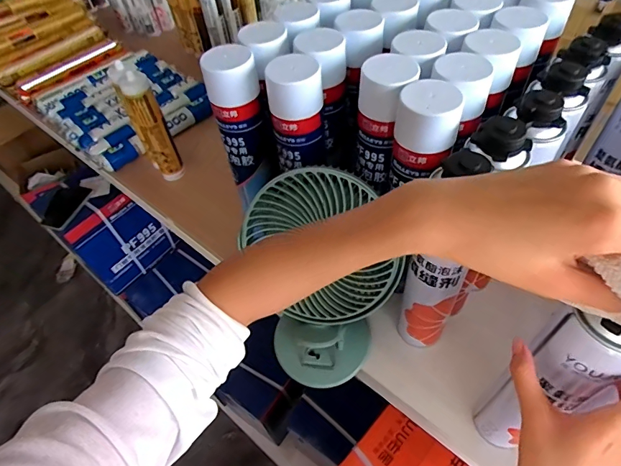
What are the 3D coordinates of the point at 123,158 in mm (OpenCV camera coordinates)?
(-403, -161, 873)

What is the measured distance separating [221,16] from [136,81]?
0.406 m

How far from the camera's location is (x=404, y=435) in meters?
0.780

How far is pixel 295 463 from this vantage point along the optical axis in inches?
53.40

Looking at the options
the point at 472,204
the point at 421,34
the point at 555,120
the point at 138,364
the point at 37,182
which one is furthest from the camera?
the point at 37,182

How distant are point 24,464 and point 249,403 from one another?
3.649 feet

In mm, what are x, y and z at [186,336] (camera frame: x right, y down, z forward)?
(-96, 81, 314)

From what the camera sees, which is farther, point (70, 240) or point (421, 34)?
point (70, 240)

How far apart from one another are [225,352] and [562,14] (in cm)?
57.1

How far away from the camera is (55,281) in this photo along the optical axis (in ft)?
6.183

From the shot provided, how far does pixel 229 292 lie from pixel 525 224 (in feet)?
0.778

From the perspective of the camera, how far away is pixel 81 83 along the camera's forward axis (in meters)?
1.030

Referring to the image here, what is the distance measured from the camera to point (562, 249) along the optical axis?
21.3cm

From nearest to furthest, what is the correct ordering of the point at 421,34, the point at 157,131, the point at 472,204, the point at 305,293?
the point at 472,204
the point at 305,293
the point at 421,34
the point at 157,131

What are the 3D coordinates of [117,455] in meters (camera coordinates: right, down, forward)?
(-0.117, 0.135, 0.245)

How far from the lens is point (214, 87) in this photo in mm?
490

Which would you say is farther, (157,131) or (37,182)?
(37,182)

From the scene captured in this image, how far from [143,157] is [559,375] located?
33.77 inches

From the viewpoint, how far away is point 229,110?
0.504 m

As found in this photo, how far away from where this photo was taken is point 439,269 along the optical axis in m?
0.431

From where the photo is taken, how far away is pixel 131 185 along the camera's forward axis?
937 mm

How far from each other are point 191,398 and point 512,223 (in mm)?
249

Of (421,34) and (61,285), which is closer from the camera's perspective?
(421,34)
